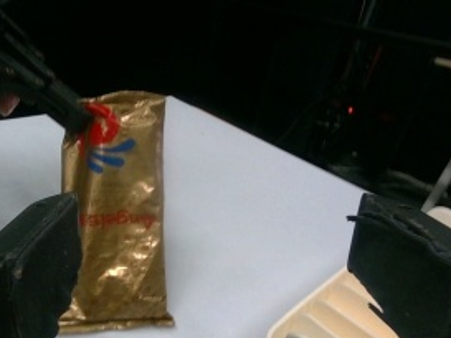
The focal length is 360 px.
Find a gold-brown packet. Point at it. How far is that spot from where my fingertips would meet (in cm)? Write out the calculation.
Where the fingertips would meet: pixel (207, 225), depth ≈ 11.2 cm
Gold-brown packet: pixel (113, 154), depth ≈ 27.9 cm
Ahead = object depth - fingertip depth = 27.9 - 11.2 = 16.7 cm
Right of the fingertips ≈ -6.0 cm
Down from the fingertips ≈ -4.3 cm
Distance = √(ahead² + right² + down²) = √(16.7² + (-6.0)² + (-4.3)²) = 18.3 cm
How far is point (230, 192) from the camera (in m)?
0.479
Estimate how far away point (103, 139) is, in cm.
27.8
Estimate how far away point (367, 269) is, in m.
0.094
